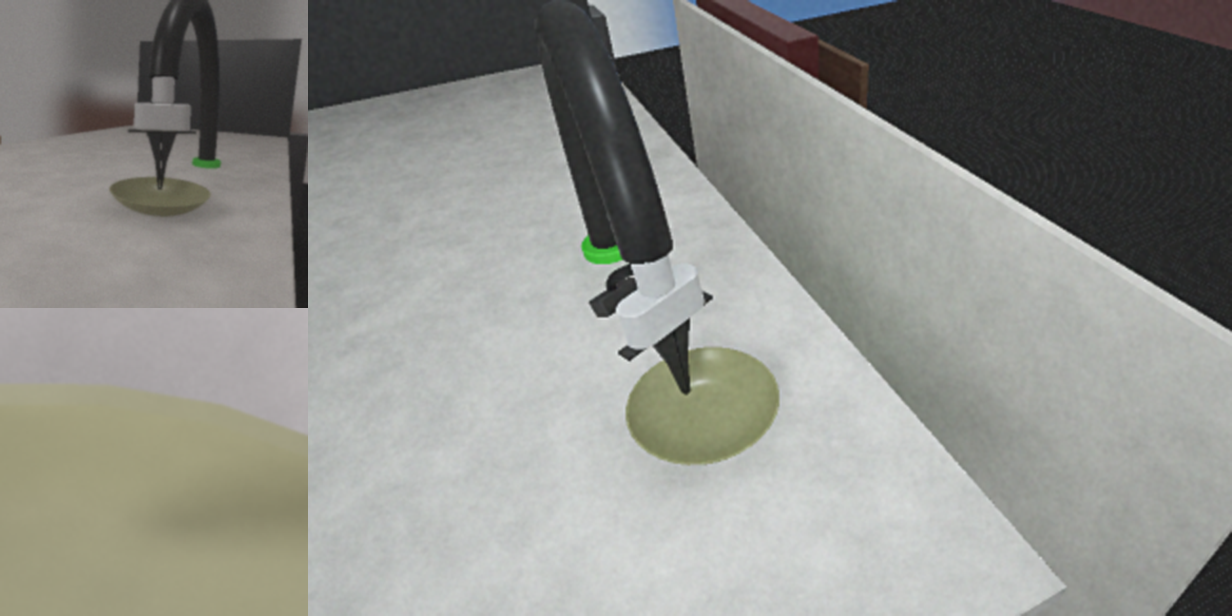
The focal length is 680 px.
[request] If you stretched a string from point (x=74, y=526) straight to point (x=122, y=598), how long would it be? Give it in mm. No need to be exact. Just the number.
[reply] 22
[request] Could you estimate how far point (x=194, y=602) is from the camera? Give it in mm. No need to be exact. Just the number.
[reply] 153
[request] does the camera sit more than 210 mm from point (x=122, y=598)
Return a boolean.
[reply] false
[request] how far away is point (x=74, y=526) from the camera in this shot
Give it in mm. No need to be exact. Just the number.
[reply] 138
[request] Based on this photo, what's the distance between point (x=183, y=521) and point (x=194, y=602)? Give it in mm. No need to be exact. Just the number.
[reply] 26
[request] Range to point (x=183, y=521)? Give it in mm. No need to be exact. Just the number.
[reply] 136
